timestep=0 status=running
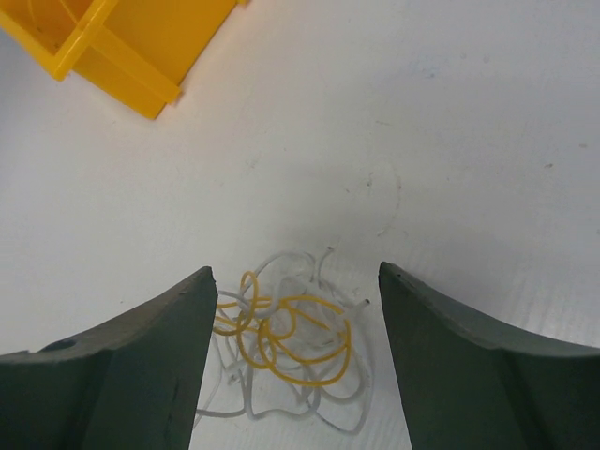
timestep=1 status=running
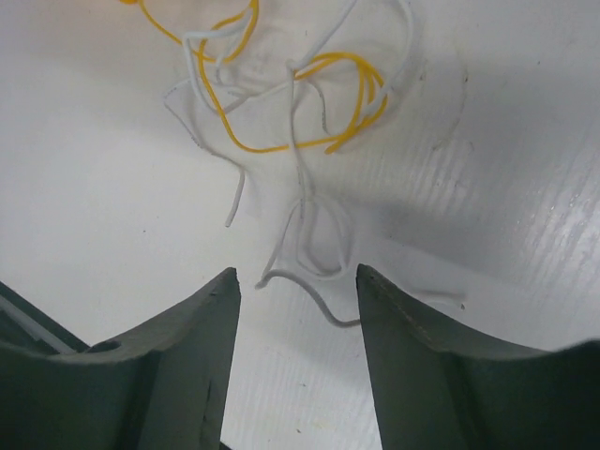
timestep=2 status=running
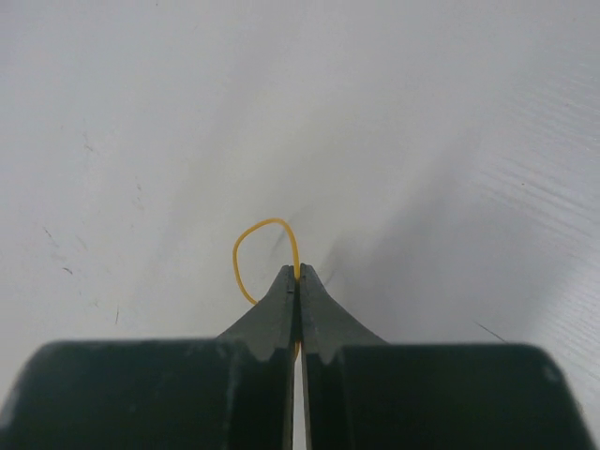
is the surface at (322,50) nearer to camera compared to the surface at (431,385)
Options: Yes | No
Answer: No
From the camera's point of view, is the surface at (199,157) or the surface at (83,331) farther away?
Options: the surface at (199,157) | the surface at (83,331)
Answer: the surface at (83,331)
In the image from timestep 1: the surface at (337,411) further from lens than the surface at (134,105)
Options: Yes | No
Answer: No
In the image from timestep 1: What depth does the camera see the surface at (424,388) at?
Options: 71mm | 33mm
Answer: 71mm
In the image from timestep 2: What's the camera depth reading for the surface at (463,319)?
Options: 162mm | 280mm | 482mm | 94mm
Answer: 162mm
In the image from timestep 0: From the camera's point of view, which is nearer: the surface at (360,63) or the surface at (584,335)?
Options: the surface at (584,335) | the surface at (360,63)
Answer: the surface at (584,335)
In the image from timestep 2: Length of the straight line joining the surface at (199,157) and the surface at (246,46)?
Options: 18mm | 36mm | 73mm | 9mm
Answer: 73mm
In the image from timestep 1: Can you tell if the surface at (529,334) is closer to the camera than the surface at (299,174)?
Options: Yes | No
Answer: Yes
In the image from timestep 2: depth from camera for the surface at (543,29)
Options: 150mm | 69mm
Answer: 150mm
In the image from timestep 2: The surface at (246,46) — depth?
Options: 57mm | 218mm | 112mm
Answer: 218mm
